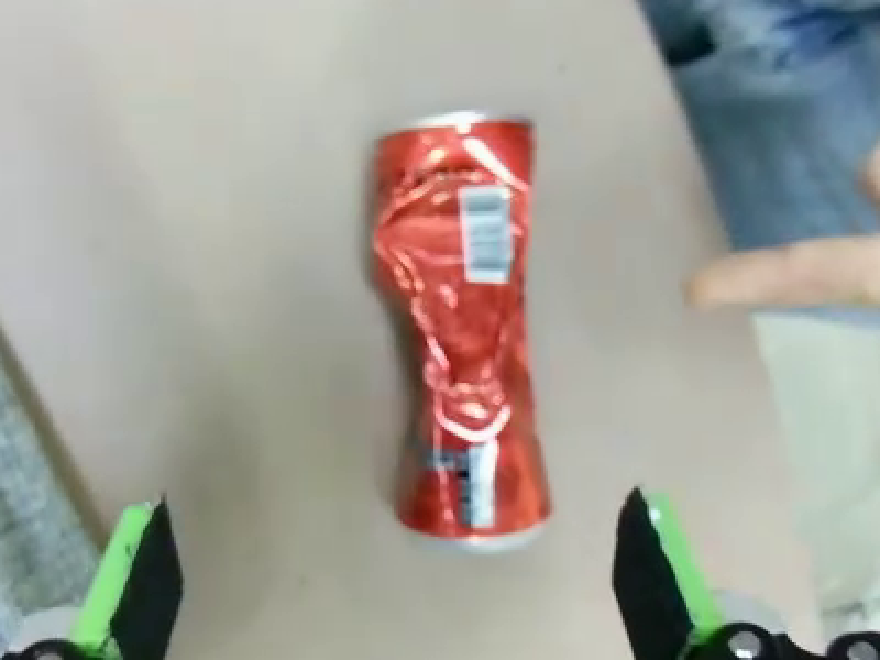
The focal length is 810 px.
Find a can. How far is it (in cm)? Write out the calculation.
Pixel: (467, 331)
Opposite edges: (447, 115), (466, 542)
Size in the image = √((466 - 447)² + (542 - 115)²) = 427 px
Physical size ≈ 12.1 cm
Depth = focal length · physical size / size in the image = 810 · 12.1 / 427 = 23.0 cm
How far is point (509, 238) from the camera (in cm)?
22.5
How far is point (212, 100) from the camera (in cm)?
25.5
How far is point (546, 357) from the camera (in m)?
0.278
